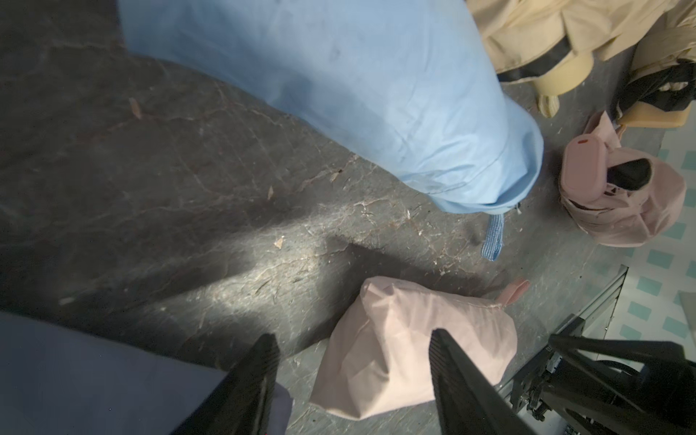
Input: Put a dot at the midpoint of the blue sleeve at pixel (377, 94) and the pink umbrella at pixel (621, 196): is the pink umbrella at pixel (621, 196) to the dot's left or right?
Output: Right.
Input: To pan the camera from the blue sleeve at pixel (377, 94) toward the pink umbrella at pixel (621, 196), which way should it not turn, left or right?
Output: Left.
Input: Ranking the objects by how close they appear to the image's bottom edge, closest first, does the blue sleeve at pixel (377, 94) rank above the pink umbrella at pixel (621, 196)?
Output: No.
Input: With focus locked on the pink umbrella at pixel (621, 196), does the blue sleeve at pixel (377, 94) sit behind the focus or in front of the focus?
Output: In front of the focus.
